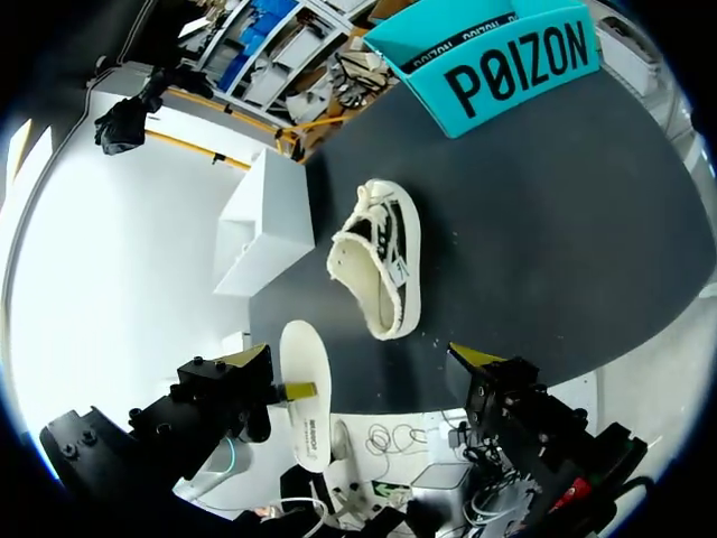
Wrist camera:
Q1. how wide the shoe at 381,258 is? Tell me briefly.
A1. From the image, the width of the shoe at 381,258 is estimated at 0.135 m.

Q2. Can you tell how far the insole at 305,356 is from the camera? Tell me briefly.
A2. Measured from the camera, the insole at 305,356 is 0.315 m away.

